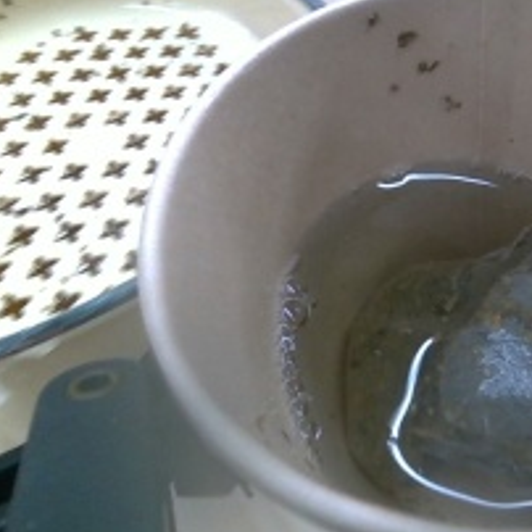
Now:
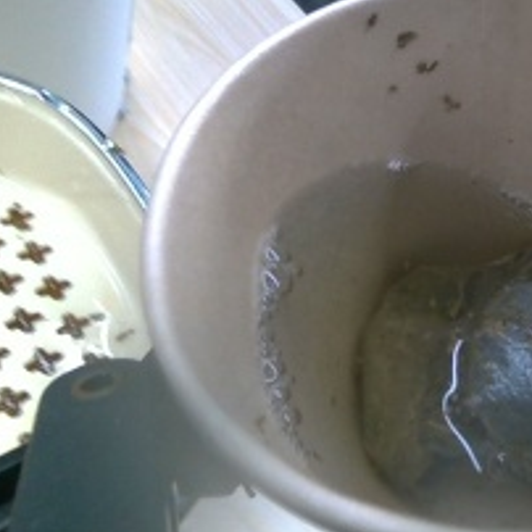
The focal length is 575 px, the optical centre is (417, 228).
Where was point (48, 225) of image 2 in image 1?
[211, 32]
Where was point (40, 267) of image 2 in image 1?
[213, 59]
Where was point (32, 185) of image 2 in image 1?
[198, 8]
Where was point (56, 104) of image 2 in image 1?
out of view
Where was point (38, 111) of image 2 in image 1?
out of view
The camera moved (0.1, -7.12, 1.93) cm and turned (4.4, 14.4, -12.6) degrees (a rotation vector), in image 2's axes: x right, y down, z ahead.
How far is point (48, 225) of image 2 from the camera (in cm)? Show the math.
In image 1: (211, 32)
Lens distortion: small
Without the rotation = (211, 32) rotated by (-4.4, -14.4, 12.6) degrees = (89, -1)
Disparity in y = -1 − 225 = -226 px
Pixels from centre = -1 − 228 = -229 px
Depth = (focal length × move down − pixels from centre × move ahead) ÷ disparity = (575 × (-7.12) − (-229) × 1.93) ÷ (-226) = (-4094 − (-441.97)) ÷ (-226) = -3652.03 ÷ (-226) = 16.2 cm
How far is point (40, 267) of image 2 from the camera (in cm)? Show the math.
In image 1: (213, 59)
Lens distortion: small
Without the rotation = (213, 59) rotated by (-4.4, -14.4, 12.6) degrees = (83, 27)
Disparity in y = 27 − 267 = -240 px
Pixels from centre = 27 − 228 = -201 px
Depth = (focal length × move down − pixels from centre × move ahead) ÷ disparity = (575 × (-7.12) − (-201) × 1.93) ÷ (-240) = (-4094 − (-387.93)) ÷ (-240) = -3706.07 ÷ (-240) = 15.4 cm
